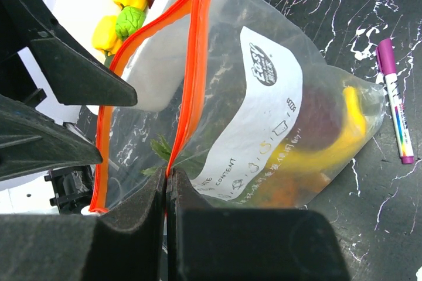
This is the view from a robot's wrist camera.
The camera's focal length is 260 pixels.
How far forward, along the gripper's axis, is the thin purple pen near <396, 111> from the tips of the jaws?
0.115m

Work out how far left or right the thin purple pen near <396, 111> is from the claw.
right: 0.245m

